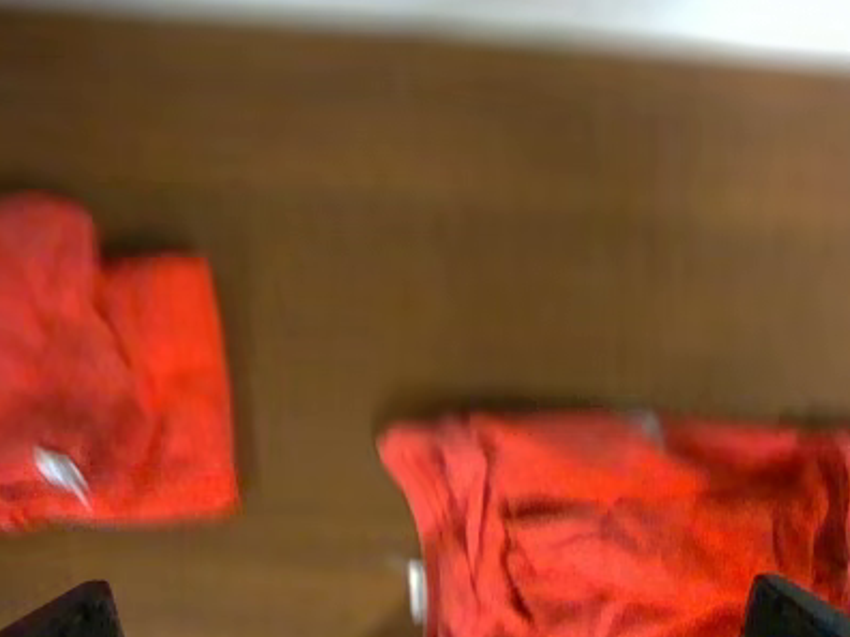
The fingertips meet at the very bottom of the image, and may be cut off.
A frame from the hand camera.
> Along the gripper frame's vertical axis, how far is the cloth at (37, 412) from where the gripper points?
down 14.3 centimetres
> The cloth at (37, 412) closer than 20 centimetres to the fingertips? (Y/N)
N
